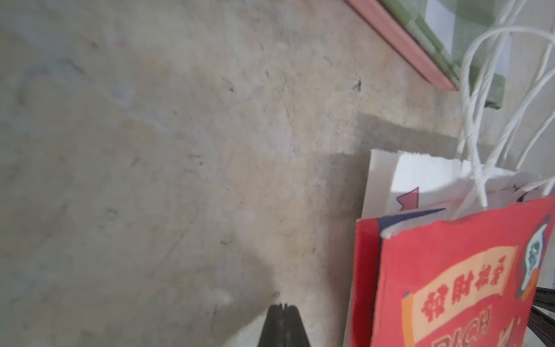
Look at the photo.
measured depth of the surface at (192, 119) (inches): 3.0
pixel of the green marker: Not visible.
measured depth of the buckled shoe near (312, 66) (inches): Buckled shoe not found.
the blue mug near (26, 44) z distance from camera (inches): Not in the image.
